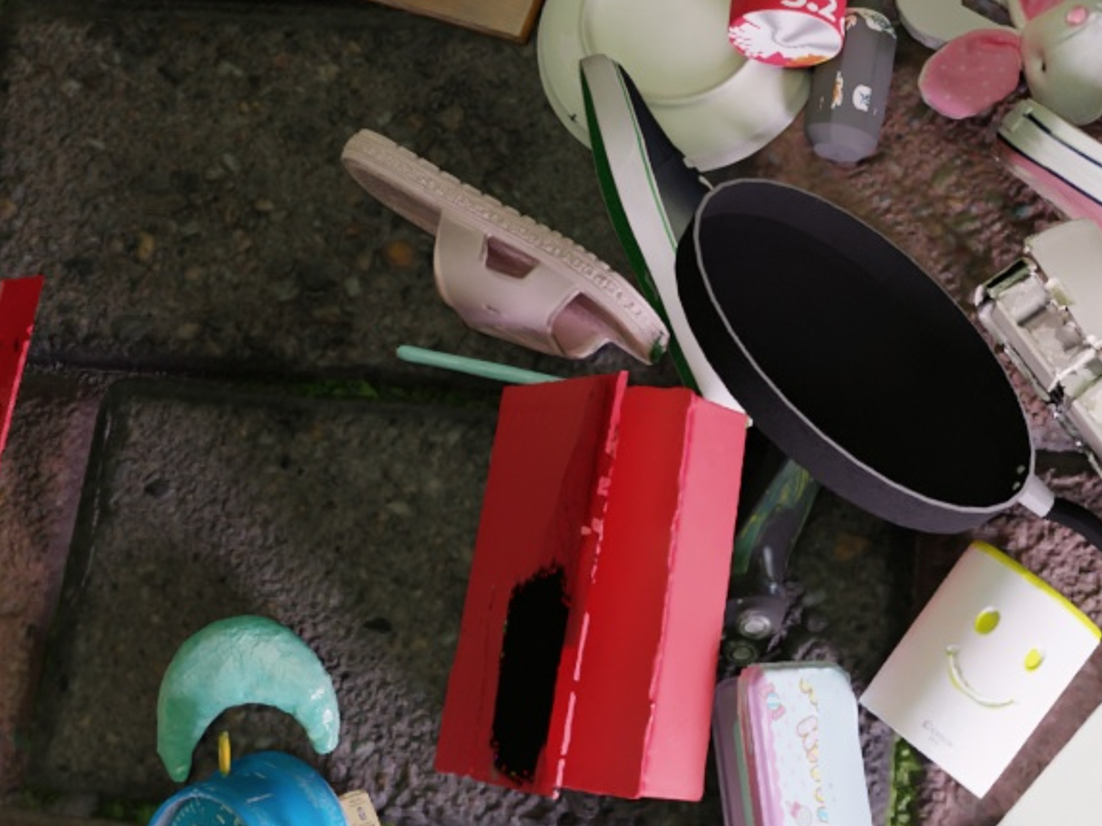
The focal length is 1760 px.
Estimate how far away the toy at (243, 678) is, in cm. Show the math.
Opposite edges: (156, 705), (338, 705)
Physical size parallel to the image plane: about 10.3 cm
Size in the image = 338 - 156 = 182 px
Depth = focal length * physical size / size in the image = 1760 * 10.3 / 182 = 99.6 cm
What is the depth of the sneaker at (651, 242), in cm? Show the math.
Opposite edges: (613, 60), (731, 409)
Physical size parallel to the image plane: about 21.3 cm
Size in the image = sqrt((731 - 613)^2 + (409 - 60)^2) = 368 px
Depth = focal length * physical size / size in the image = 1760 * 21.3 / 368 = 101.9 cm
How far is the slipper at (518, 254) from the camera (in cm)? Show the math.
Opposite edges: (343, 165), (665, 343)
Physical size parallel to the image plane: about 21.3 cm
Size in the image = sqrt((665 - 343)^2 + (343 - 165)^2) = 368 px
Depth = focal length * physical size / size in the image = 1760 * 21.3 / 368 = 101.9 cm
